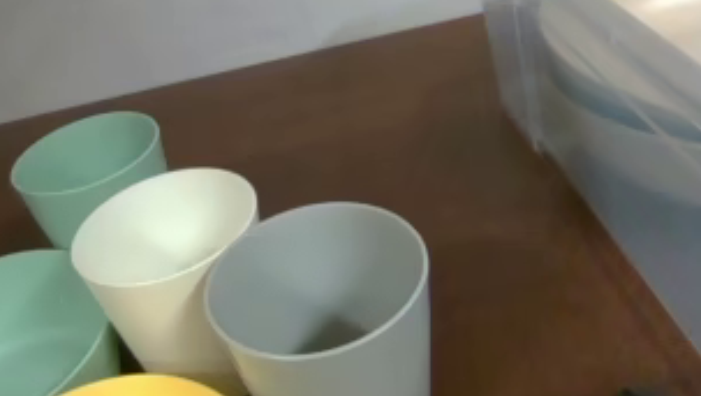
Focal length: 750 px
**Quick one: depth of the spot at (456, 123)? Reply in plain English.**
Relative to the camera, the spot at (456, 123) sits at a depth of 47.8 centimetres.

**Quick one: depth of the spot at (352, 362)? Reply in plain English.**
Relative to the camera, the spot at (352, 362) sits at a depth of 22.5 centimetres.

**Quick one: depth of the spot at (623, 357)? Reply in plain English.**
Relative to the camera, the spot at (623, 357) sits at a depth of 30.9 centimetres.

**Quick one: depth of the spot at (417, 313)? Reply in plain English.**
Relative to the camera, the spot at (417, 313) sits at a depth of 23.3 centimetres.

